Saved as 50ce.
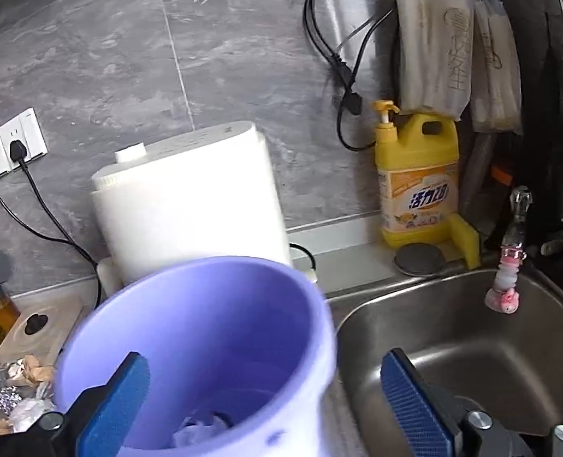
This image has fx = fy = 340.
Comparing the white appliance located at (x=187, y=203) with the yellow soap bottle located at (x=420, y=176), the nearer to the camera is the white appliance.
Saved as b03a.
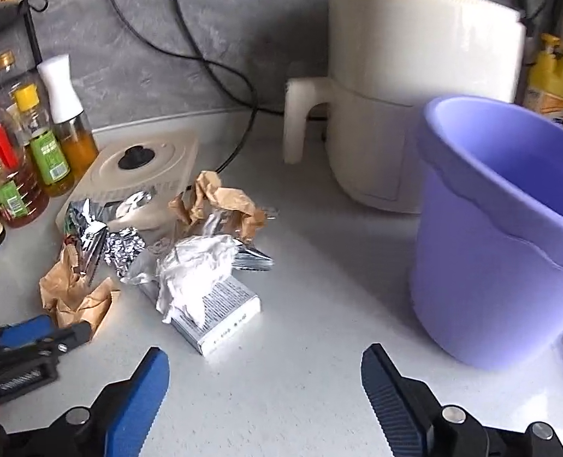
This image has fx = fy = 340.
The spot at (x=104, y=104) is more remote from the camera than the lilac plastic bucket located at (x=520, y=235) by 34.7cm.
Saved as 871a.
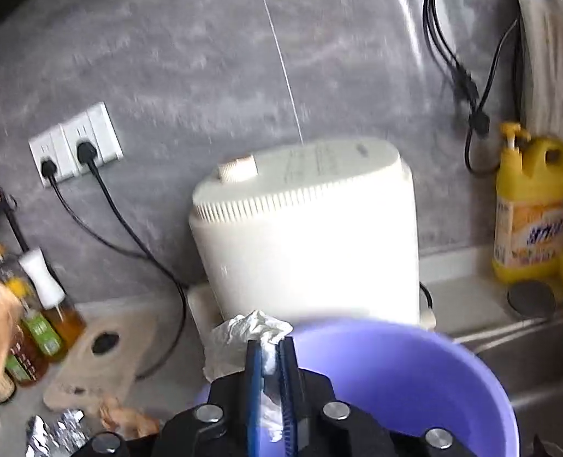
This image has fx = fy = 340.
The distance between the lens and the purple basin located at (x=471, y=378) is 16.3cm.
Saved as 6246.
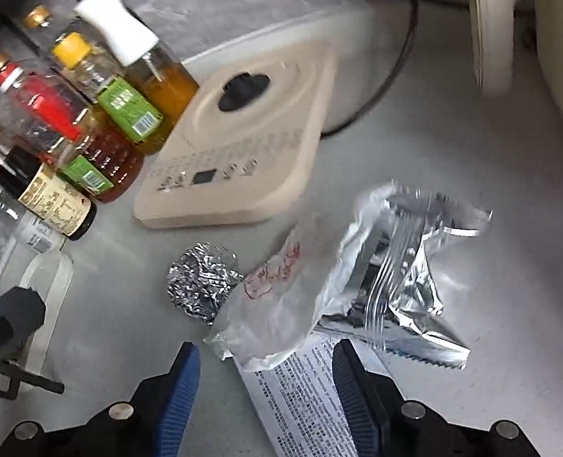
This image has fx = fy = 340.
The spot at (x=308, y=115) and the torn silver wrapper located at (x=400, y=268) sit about 15.6cm from each other.
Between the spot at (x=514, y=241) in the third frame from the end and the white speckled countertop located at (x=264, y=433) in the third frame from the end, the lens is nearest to the spot at (x=514, y=241) in the third frame from the end.
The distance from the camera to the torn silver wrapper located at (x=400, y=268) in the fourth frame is 12.7cm.
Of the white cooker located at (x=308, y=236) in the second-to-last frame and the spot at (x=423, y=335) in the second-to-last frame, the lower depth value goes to the spot at (x=423, y=335) in the second-to-last frame.
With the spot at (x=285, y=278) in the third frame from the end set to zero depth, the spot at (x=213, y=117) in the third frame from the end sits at 19.5cm.
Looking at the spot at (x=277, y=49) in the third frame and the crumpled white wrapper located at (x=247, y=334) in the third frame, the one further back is the spot at (x=277, y=49) in the third frame.
